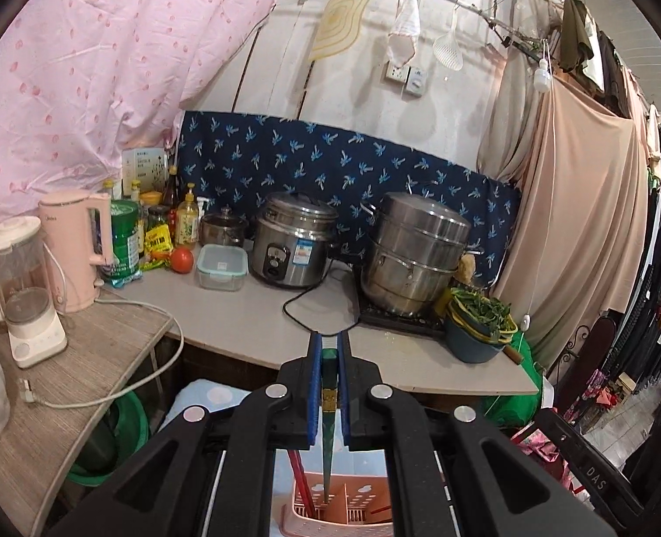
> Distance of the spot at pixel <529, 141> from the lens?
31.3 inches
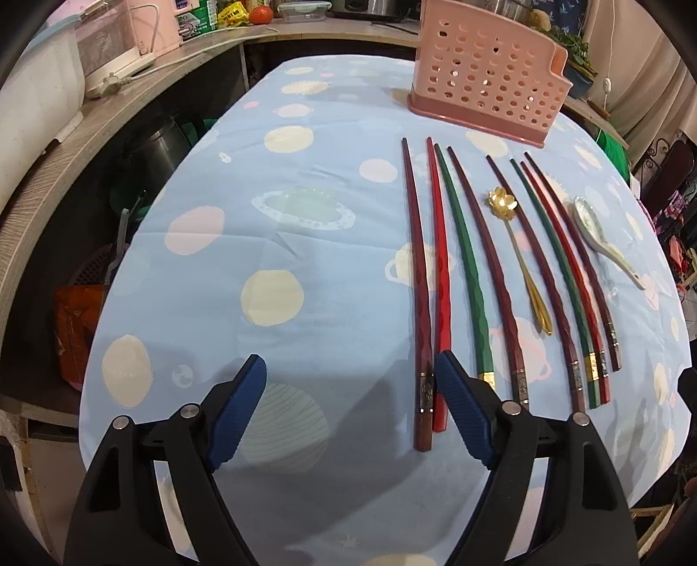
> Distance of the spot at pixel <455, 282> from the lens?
5.9 inches
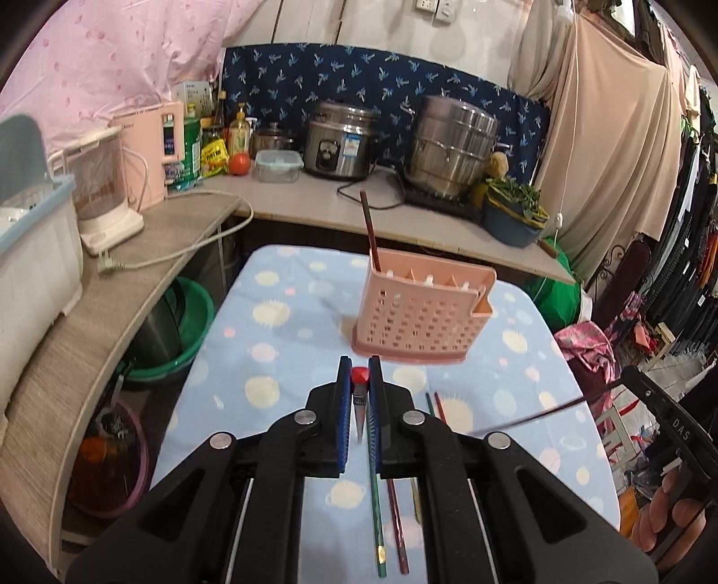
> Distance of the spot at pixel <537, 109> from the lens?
32.8 inches
